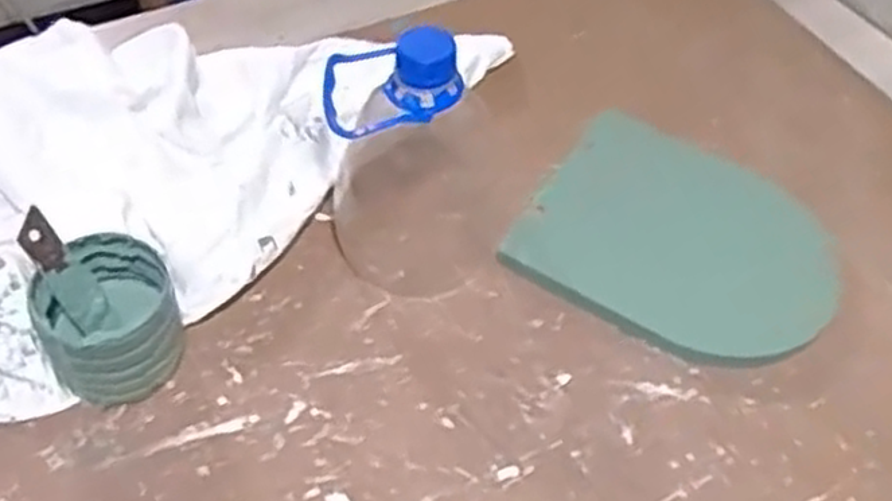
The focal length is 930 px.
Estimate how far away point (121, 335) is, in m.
0.43
